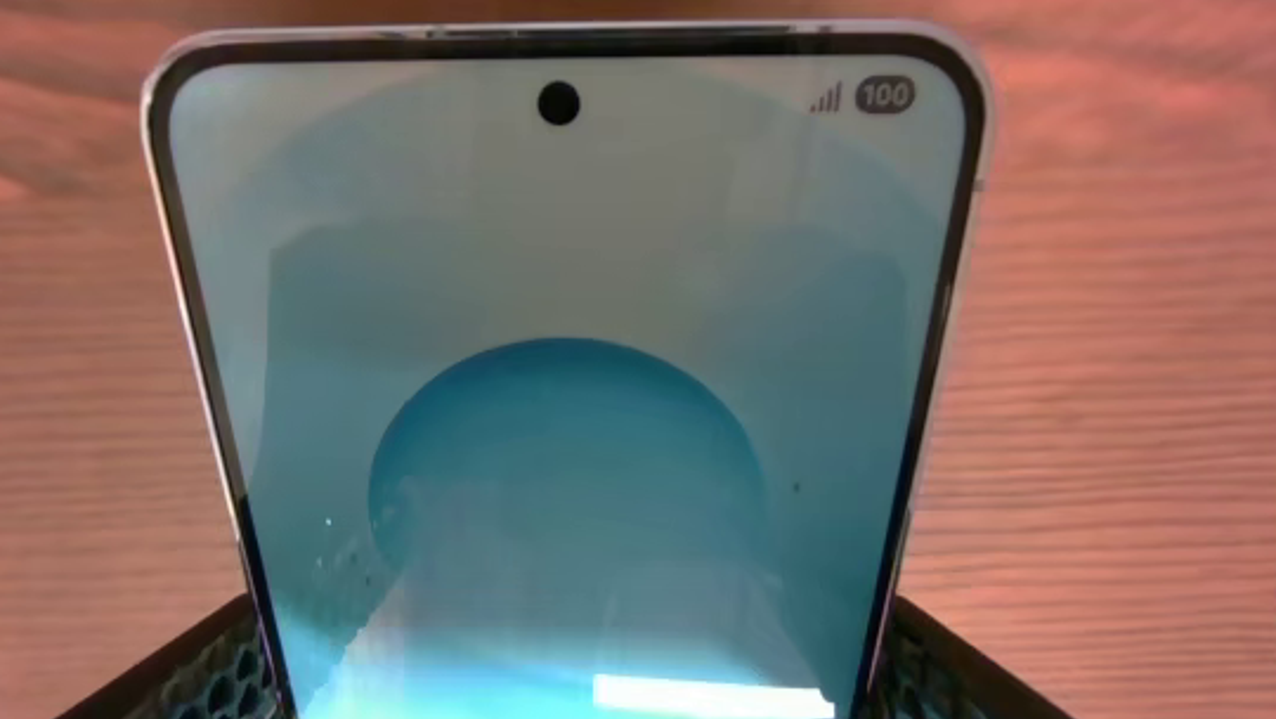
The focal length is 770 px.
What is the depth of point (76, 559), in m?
0.162
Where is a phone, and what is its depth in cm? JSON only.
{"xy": [568, 249], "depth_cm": 7.1}
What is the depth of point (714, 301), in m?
0.073
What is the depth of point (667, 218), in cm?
7.0
